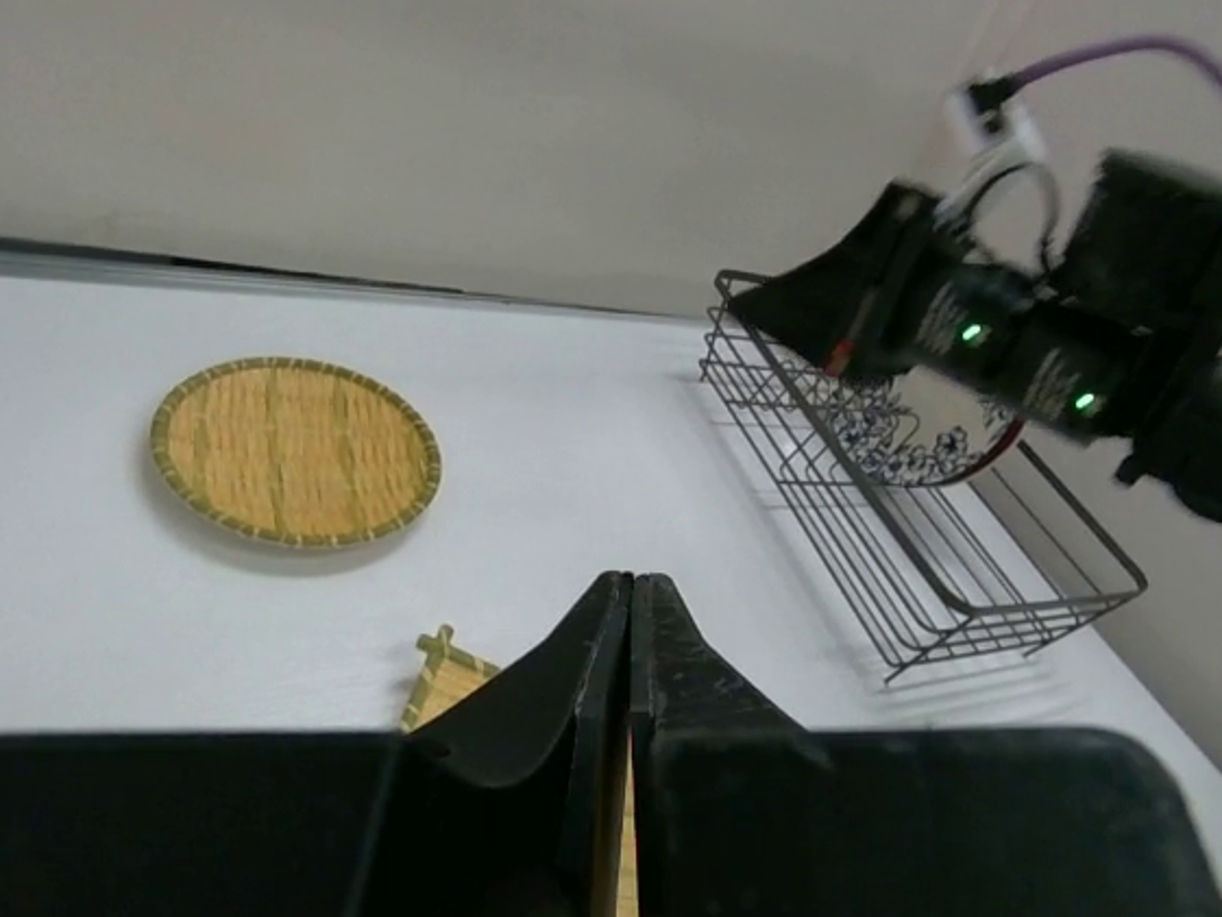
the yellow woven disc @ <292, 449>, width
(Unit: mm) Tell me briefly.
173 millimetres, roughly.
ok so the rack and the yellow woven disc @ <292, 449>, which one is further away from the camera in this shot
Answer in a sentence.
The rack sits farther back.
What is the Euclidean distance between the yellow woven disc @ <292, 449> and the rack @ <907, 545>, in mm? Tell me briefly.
About 455 millimetres.
